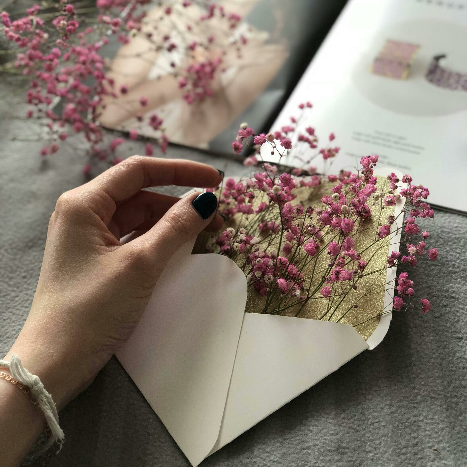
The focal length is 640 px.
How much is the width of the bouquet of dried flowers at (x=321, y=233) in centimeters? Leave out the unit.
13.8
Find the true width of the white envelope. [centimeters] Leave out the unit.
14.4
